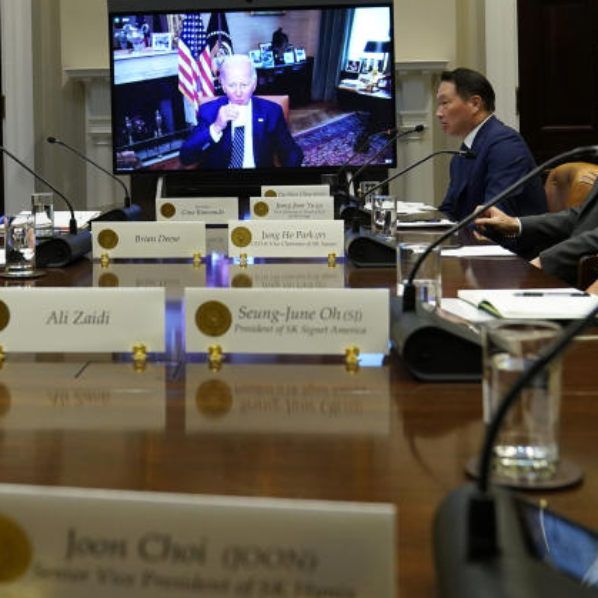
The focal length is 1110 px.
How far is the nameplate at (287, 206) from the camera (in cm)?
341.8
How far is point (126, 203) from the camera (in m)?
3.772
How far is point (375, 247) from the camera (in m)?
2.672
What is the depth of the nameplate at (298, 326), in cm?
151.4
